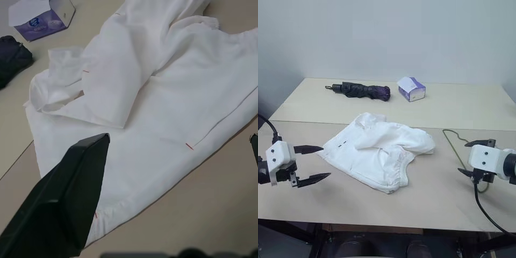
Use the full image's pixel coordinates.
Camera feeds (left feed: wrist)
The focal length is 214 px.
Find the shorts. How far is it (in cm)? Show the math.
Pixel: (165, 96)
Endpoints: (39, 167), (249, 30)
Apparent size = √((249 - 39)² + (167 - 30)²) = 251 px
Actual size ≈ 32.5 cm
Distance from the camera = focal length × actual size / apparent size = 214 × 32.5 / 251 = 27.7 cm
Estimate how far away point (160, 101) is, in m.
0.251
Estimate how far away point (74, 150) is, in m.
0.075
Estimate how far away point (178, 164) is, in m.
0.200
